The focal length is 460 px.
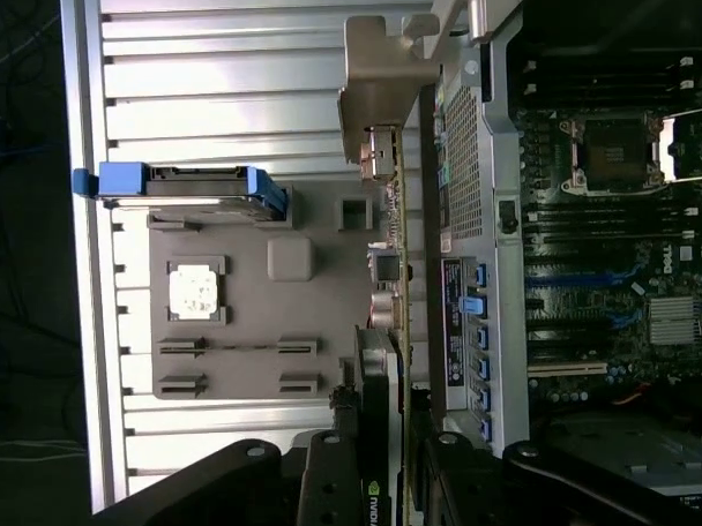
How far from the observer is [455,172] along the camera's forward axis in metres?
0.361

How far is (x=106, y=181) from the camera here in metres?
0.278

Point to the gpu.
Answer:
[395,291]

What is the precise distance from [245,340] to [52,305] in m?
1.115

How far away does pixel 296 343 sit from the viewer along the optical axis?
41.0 centimetres

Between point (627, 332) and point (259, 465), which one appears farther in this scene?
point (627, 332)

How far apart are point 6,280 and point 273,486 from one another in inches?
59.64

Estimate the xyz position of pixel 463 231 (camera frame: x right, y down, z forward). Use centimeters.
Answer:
(8.5, -2.4, 34.4)

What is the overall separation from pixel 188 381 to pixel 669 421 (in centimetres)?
40.9

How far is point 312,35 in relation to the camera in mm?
436

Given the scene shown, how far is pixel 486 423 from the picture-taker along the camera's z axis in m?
0.294

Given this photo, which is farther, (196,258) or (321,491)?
(196,258)

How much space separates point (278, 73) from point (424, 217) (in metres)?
0.196

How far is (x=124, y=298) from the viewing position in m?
0.438

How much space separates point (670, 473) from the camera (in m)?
0.298

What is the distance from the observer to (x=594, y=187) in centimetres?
41.9

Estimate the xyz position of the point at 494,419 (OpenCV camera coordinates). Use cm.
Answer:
(9.2, 10.0, 28.5)

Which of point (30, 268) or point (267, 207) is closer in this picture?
point (267, 207)
